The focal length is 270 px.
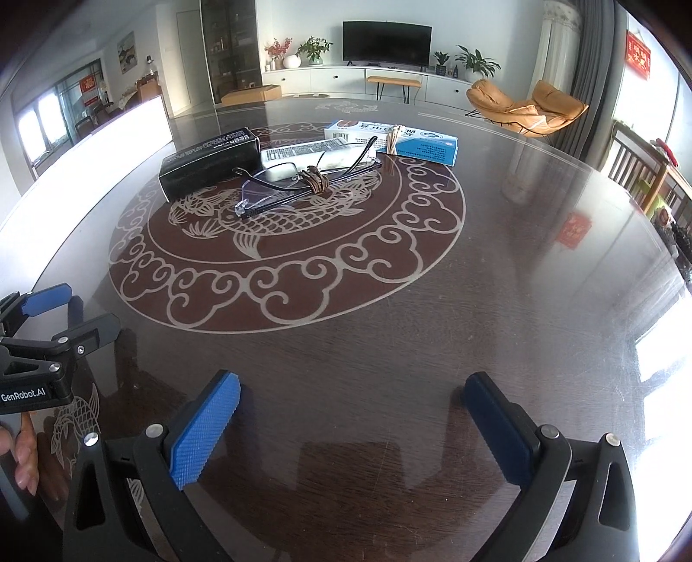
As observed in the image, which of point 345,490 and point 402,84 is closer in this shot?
point 345,490

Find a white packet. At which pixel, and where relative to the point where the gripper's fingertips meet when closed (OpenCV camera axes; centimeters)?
[315,156], offset (-3.4, -16.8, 9.5)

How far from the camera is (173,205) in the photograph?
214 mm

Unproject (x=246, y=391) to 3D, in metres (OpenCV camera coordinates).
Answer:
(-0.050, 0.046, 0.117)

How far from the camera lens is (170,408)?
10.8 cm

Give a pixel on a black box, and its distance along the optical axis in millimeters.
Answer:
[207,162], 207 millimeters

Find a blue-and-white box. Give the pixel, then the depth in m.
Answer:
[391, 138], 0.246 m

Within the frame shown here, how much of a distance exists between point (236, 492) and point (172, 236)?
19.7 cm

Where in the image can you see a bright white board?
(87, 146)

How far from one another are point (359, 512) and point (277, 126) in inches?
17.61

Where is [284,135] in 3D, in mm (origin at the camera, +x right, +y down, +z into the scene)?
(-90, -222, 310)

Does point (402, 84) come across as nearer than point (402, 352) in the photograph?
No

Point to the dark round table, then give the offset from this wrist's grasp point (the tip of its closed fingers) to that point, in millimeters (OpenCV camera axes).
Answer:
(389,324), offset (20, -22, 11)

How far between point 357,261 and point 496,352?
99 mm

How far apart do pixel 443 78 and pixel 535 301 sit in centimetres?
273.2

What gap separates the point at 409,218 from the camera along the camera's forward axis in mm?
194

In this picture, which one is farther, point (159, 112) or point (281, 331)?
point (159, 112)

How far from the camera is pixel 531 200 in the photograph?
0.751 feet

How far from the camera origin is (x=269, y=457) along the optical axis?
9.9 centimetres

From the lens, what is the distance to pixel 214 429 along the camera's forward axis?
3.23 inches

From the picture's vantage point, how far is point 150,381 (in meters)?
0.12

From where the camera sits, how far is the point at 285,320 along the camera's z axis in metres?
0.14
